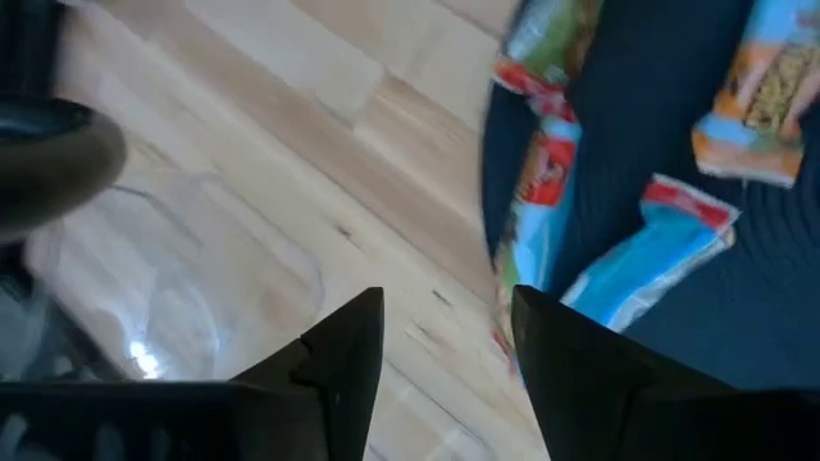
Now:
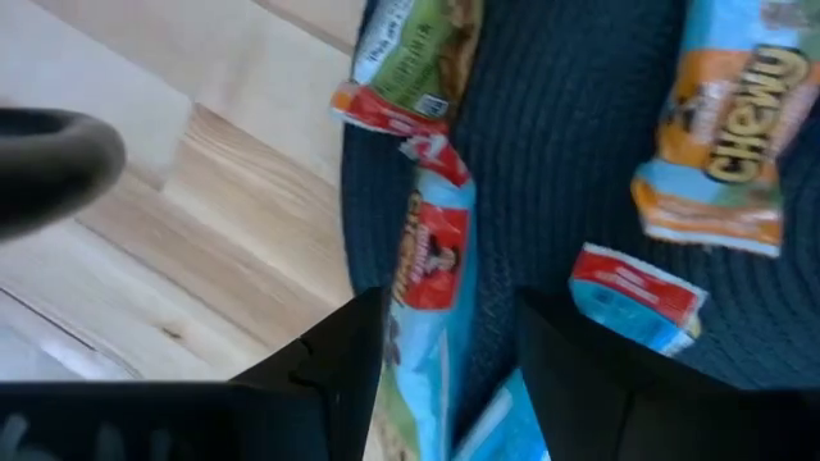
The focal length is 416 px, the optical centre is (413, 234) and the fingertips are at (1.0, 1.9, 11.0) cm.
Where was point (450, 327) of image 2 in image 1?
[554, 223]
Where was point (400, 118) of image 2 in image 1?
[535, 84]
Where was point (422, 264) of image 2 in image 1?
[540, 174]
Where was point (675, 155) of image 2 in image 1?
[723, 112]
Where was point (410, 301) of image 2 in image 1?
[529, 198]
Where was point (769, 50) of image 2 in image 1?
[797, 43]
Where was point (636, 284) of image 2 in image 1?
[688, 203]
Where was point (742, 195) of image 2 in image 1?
[769, 143]
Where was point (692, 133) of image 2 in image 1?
[736, 98]
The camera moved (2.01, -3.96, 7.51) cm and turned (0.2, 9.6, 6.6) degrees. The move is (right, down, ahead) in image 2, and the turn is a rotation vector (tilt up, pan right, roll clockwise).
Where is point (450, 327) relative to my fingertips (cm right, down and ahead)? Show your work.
In image 1: (554, 223)
Lens distortion: small
Without the rotation = (554, 223) rotated by (-0.2, -9.6, -6.6) degrees = (478, 213)
Parallax in y = 213 - 327 = -114 px
Pixels from centre = 213 - 234 = -21 px
Depth = (focal length × move down - pixels from centre × move ahead) / parallax = (416 × (-3.96) - (-21) × 7.51) / (-114) = (-1647.36 - (-157.71)) / (-114) = -1489.65 / (-114) = 13.1 cm
Right of the camera = (x - centre x) × depth / focal length = (450 - 413) × 13.1 / 416 = 1.2 cm
Down from the camera = (y - centre y) × depth / focal length = (327 - 234) × 13.1 / 416 = 2.9 cm
Offset = (right, down, depth) - fingertips = (1.2, 2.9, 13.1) - (1.0, 1.9, 11.0) = (0.2, 1.0, 2.1) cm
Between the fingers? no
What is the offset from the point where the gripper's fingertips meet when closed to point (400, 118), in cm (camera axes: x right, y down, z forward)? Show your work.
In image 1: (535, 84)
Lens distortion: small
Without the rotation = (535, 84) rotated by (-0.2, -9.6, -6.6) degrees = (445, 81)
Parallax in x = 445 - 400 = 45 px
Pixels from centre = 445 - 413 = 32 px
Depth = (focal length × move right - pixels from centre × move ahead) / parallax = (416 × 2.01 - 32 × 7.51) / 45 = (836.16 - 240.32) / 45 = 595.84 / 45 = 13.2 cm
Right of the camera = (x - centre x) × depth / focal length = (400 - 413) × 13.2 / 416 = -0.4 cm
Down from the camera = (y - centre y) × depth / focal length = (118 - 234) × 13.2 / 416 = -3.7 cm
Offset = (right, down, depth) - fingertips = (-0.4, -3.7, 13.2) - (1.0, 1.9, 11.0) = (-1.4, -5.6, 2.2) cm
Between the fingers? no
